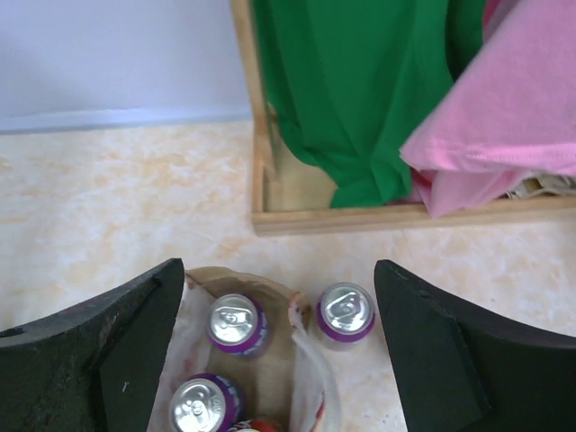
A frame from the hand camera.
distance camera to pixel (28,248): 21.8in
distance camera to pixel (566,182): 19.6in
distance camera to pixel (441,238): 20.6in
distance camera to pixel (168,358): 14.9in
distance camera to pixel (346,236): 21.0in
